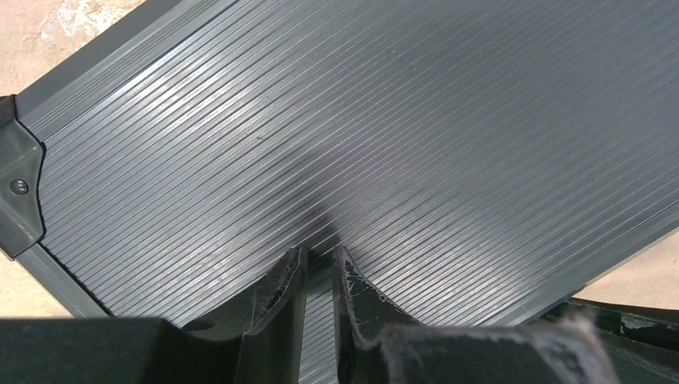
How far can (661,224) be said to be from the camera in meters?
0.160

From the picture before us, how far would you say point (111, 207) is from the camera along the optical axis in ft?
0.459

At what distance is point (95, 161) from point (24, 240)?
4.2 cm

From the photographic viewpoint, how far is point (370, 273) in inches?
6.12

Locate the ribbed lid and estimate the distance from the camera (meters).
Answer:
(397, 114), 0.141 meters

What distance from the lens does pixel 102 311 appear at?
0.149 metres

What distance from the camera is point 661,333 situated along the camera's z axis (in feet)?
0.552

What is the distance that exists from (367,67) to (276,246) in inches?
3.12

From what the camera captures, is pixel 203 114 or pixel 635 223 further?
pixel 635 223

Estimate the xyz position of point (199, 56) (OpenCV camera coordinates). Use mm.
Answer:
(-51, -49, 131)

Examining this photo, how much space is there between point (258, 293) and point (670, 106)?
0.178 metres

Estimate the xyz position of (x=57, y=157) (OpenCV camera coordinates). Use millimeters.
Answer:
(-106, -13, 134)

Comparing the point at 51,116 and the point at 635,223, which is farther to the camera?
the point at 635,223

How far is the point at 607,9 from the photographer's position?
13.8 centimetres

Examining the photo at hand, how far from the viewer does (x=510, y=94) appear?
0.143 m

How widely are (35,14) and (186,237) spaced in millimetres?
178

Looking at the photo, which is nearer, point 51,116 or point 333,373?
point 51,116

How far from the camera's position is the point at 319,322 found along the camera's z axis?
15.9cm
